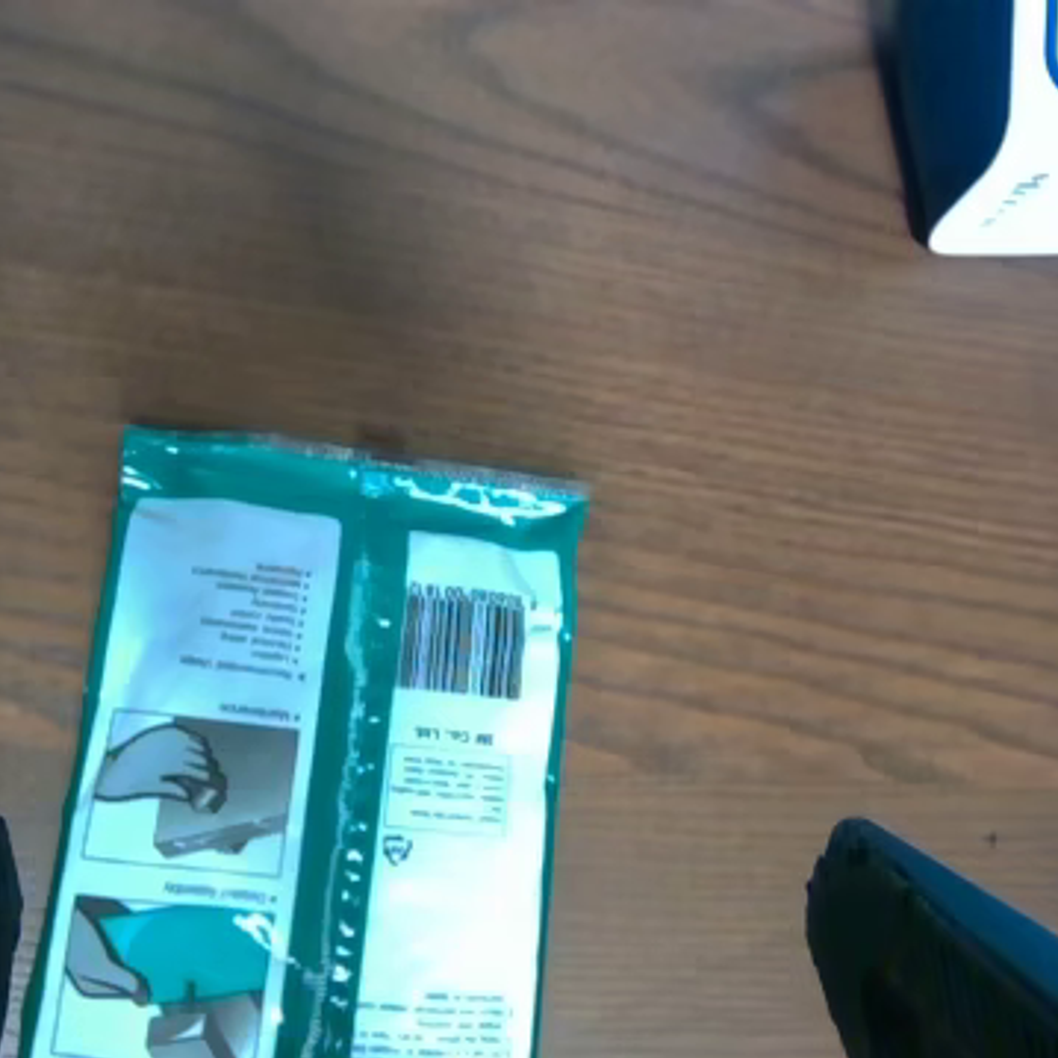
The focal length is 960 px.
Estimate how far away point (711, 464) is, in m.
0.323
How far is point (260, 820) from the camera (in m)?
0.254
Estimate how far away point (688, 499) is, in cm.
31.9
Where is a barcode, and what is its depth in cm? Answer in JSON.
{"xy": [461, 629], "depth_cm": 27.7}
